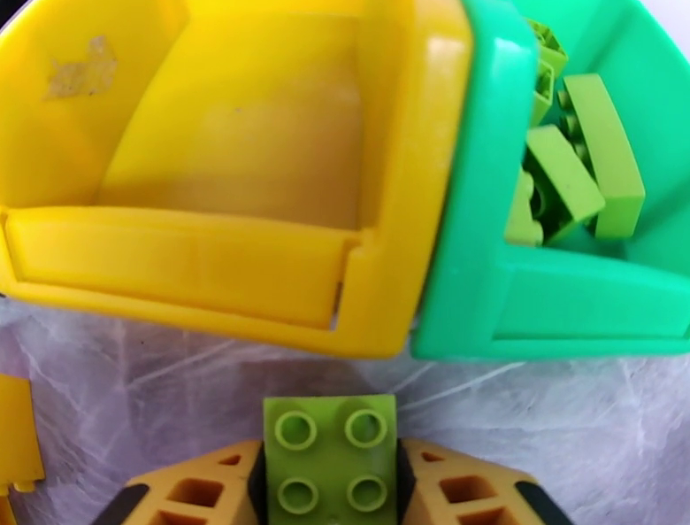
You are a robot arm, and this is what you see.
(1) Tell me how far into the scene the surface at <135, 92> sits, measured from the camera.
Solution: It's about 12.7 cm away.
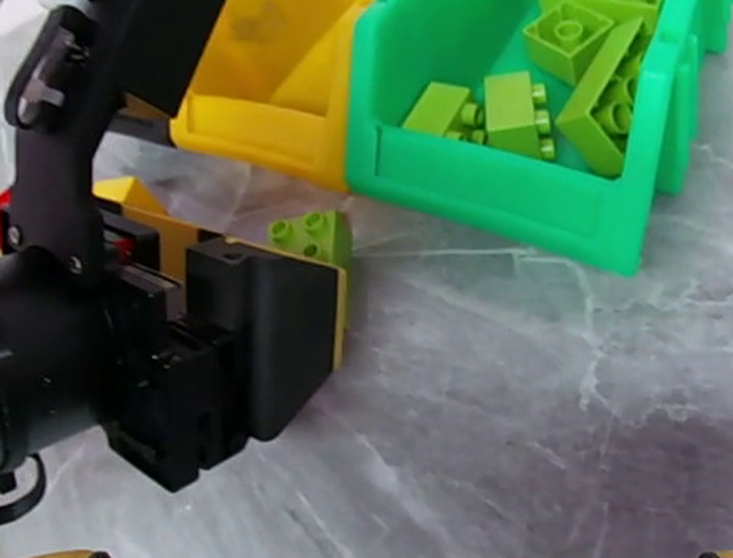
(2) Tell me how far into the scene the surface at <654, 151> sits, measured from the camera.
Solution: It's about 18.5 cm away.
